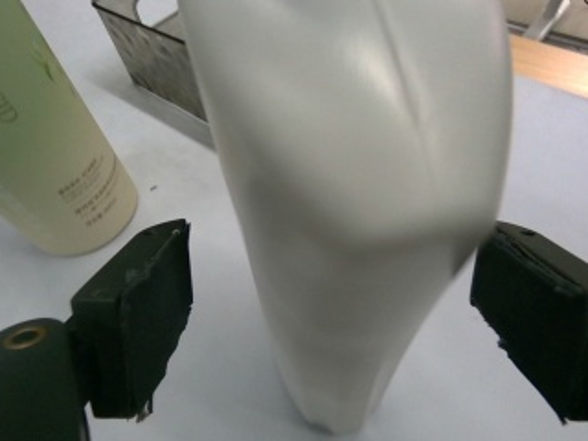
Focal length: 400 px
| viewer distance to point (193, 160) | 12.4 inches |
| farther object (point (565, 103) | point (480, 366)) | point (565, 103) |
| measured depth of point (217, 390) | 8.5 inches |
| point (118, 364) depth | 2.7 inches |
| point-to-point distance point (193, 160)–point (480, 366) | 9.5 inches |
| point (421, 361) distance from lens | 8.6 inches |
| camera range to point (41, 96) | 7.6 inches |
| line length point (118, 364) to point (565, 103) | 14.8 inches |
